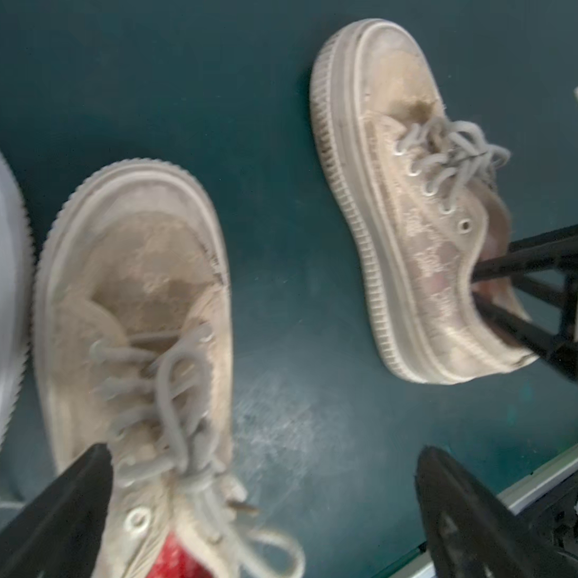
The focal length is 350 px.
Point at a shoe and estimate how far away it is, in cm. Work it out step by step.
Pixel: (409, 163)
Edges: (372, 19), (481, 375)
Span in the image = √((481 − 372)² + (375 − 19)²) = 372 px
Real span ≈ 22.8 cm
Depth = focal length × real span ÷ span in the image = 350 × 22.8 ÷ 372 = 21.5 cm
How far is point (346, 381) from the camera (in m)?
0.26
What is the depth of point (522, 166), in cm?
35.1
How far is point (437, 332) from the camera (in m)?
0.22
